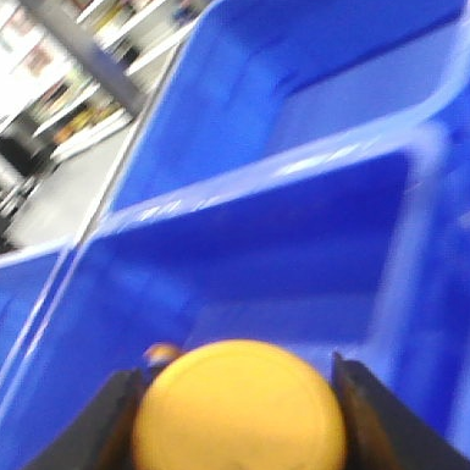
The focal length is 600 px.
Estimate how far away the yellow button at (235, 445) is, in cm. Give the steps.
Physical size ≈ 3.5 cm
Edge pixels: (133, 445), (344, 445)
Size in the image = 344 - 133 = 211 px
Distance = focal length * physical size / size in the image = 600 * 3.5 / 211 = 10.0 cm
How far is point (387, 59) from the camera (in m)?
0.692
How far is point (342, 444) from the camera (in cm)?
10.0
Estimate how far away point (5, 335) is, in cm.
101.6
